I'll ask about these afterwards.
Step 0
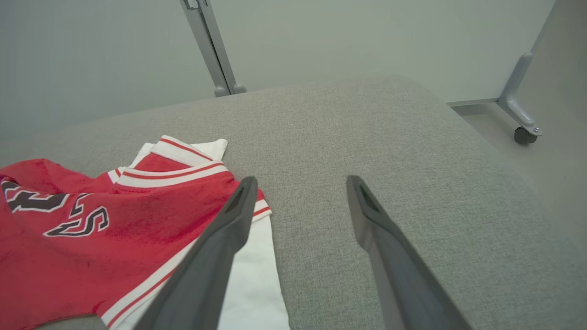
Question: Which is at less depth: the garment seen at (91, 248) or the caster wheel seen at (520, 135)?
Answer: The garment.

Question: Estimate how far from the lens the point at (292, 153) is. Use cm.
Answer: 28.8 centimeters.

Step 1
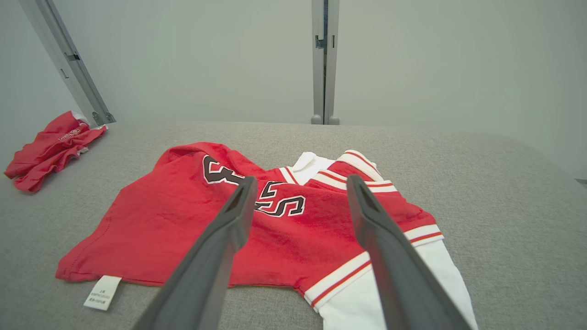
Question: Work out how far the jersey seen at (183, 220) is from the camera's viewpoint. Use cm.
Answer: 28.0 centimeters.

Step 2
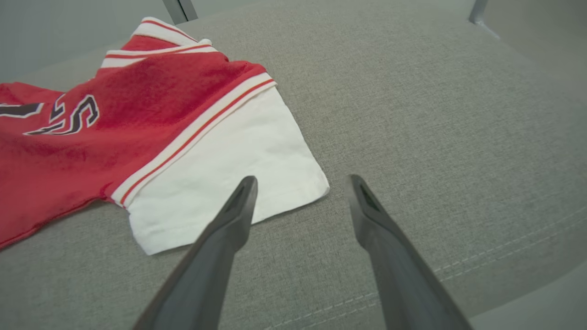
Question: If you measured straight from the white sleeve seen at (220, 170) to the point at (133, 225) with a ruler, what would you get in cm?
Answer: 6.7 centimeters.

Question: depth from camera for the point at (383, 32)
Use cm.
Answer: 26.3 centimeters.

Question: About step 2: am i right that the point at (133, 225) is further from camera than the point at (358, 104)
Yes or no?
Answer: No.

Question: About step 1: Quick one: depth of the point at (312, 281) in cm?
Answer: 21.4 centimeters.

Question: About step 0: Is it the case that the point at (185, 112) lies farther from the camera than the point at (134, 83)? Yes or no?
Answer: No.

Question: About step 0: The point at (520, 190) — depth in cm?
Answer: 22.7 centimeters.

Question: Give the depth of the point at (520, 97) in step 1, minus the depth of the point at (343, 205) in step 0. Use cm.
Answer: 43.9 centimeters.

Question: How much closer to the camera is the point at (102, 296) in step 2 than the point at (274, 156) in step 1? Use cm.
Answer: 24.8 centimeters.

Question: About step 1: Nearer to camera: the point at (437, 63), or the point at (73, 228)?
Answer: The point at (73, 228).

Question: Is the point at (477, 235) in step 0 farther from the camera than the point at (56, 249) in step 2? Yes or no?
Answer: Yes.

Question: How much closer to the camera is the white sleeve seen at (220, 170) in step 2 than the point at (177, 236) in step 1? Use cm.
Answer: 9.5 centimeters.

